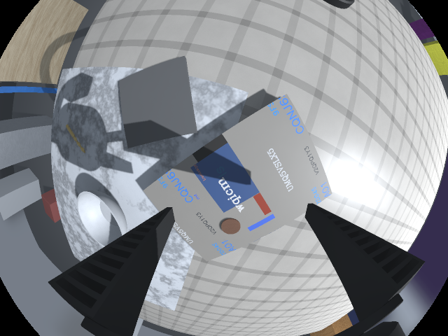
- the book near (244, 181) distance from viewpoint: 146 mm.
- closer to camera (the spot at pixel (145, 219) vs the spot at pixel (236, 180)): The spot at pixel (236, 180).
- less depth (the spot at pixel (102, 112) vs the bowl near (100, 216)): The spot at pixel (102, 112).
- measured depth of the coin near (230, 226): 157 mm.
- lens-to-tile near (158, 103) distance: 138 mm.
